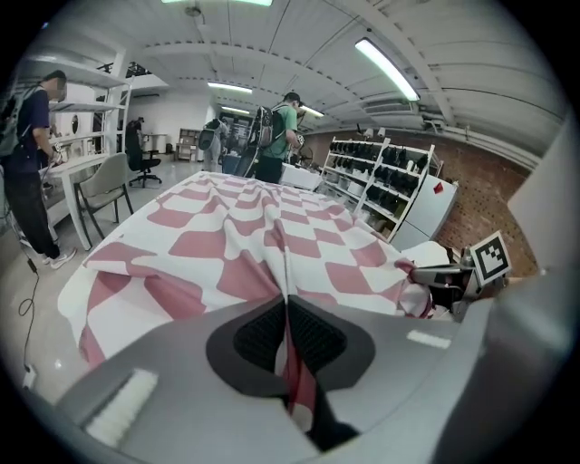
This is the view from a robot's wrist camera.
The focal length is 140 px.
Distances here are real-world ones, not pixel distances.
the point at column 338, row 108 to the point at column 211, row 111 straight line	492 centimeters
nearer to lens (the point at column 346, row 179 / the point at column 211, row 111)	The point at column 346, row 179
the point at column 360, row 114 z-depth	301 centimeters
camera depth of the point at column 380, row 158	230 centimeters
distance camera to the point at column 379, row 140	252 centimeters
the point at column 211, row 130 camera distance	213 centimeters
